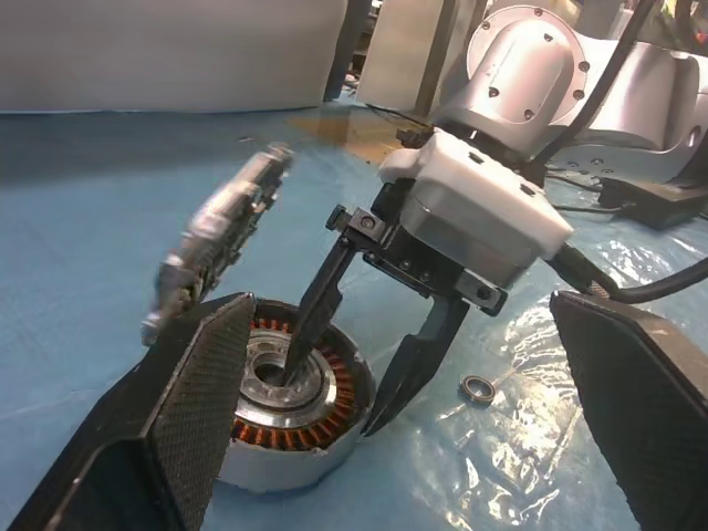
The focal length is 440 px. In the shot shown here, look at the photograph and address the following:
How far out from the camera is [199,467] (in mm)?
73

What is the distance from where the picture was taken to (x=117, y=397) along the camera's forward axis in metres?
0.063

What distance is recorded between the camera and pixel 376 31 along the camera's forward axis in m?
0.915

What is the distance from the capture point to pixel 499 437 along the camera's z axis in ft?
0.719

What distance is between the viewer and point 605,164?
208 mm

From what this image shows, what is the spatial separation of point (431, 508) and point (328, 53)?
2.783ft

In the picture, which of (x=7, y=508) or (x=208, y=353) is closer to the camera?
(x=208, y=353)

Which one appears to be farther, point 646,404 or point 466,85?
point 466,85

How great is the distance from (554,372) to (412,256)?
15.9 centimetres

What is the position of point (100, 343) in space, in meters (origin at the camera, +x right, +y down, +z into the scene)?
(-0.136, 0.040, 0.230)

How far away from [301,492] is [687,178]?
8.88 inches

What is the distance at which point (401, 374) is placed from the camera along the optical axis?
0.638 ft

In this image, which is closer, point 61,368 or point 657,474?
point 657,474

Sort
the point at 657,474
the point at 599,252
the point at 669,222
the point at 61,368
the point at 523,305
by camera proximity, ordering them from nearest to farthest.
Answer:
1. the point at 657,474
2. the point at 61,368
3. the point at 523,305
4. the point at 599,252
5. the point at 669,222

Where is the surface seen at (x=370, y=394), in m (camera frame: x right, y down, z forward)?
(0.007, 0.056, 0.195)

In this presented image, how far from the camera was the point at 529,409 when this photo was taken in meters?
0.242

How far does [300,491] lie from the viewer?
6.89 inches

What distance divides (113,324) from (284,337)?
0.108 meters

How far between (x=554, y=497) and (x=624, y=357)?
0.156 metres

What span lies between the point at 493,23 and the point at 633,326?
0.172 m

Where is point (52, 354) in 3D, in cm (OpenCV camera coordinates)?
(-15.3, 4.4, 21.7)

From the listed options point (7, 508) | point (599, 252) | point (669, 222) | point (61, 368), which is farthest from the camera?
point (669, 222)

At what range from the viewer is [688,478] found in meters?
0.061
